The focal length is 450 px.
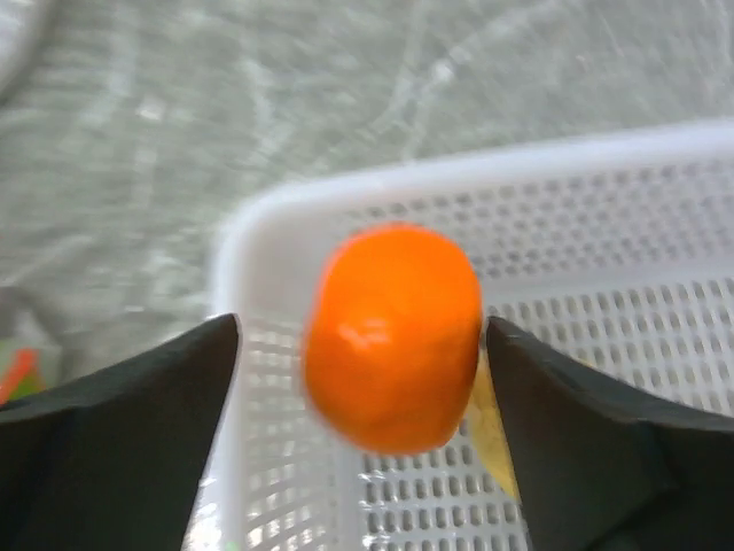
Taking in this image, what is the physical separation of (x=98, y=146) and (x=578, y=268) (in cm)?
36.5

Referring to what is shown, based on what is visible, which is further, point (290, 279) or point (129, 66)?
point (129, 66)

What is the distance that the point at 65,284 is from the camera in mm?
322

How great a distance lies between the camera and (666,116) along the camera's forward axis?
12.18 inches

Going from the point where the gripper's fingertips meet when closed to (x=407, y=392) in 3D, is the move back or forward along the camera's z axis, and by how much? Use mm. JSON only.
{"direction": "back", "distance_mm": 20}

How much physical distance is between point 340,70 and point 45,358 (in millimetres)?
298

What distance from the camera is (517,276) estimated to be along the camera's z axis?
0.271 meters

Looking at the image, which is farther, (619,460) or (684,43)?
(684,43)

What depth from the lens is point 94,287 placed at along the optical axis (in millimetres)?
319

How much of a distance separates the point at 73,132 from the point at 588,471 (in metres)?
0.424

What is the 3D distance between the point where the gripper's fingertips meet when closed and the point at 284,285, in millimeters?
86

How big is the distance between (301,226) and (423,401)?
111mm

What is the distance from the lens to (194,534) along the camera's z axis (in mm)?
265

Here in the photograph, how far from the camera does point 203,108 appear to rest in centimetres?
35.3

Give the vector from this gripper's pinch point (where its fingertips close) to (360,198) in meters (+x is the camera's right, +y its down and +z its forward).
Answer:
(-0.001, -0.052, 0.053)

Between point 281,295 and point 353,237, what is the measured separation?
46mm

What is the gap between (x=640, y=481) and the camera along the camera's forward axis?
0.064 metres

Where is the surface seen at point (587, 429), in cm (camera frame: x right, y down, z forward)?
(3.8, 2.8, 8.0)

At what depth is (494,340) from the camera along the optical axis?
0.469 ft

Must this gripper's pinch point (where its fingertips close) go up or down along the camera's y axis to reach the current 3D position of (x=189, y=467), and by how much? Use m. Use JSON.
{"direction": "down", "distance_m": 0.032}

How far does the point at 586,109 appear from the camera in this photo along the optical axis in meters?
0.318

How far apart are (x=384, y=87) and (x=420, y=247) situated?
0.780 ft

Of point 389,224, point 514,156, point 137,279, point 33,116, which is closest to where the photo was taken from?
point 514,156

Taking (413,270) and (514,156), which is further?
(514,156)

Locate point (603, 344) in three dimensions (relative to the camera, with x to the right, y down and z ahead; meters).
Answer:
(0.137, 0.043, 0.268)

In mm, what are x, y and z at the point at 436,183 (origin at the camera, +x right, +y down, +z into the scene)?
(27, -40, 200)

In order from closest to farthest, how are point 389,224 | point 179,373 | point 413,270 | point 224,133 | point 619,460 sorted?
1. point 619,460
2. point 179,373
3. point 413,270
4. point 389,224
5. point 224,133
